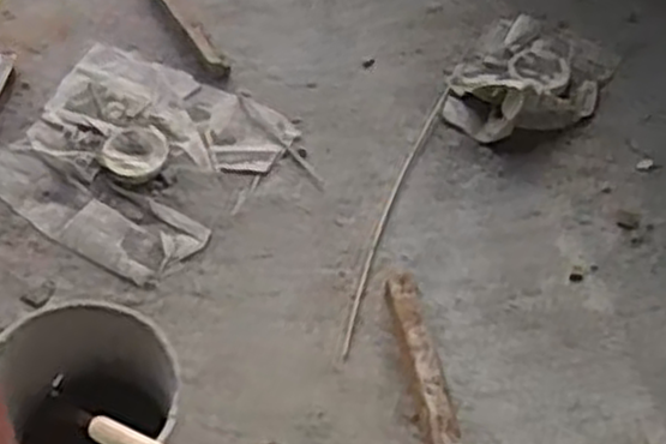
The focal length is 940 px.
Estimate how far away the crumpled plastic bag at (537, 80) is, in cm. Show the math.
Opposite edges: (462, 60), (590, 118)
Real size ≈ 28.3 cm
Apparent size = √((590 − 462)² + (118 − 60)²) = 141 px
Distance = focal length × real size ÷ apparent size = 940 × 28.3 ÷ 141 = 188.7 cm
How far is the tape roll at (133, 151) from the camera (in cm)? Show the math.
Opposite edges: (96, 154), (169, 154)
Real size ≈ 13.3 cm
Apparent size = 169 − 96 = 73 px
Distance = focal length × real size ÷ apparent size = 940 × 13.3 ÷ 73 = 171.3 cm
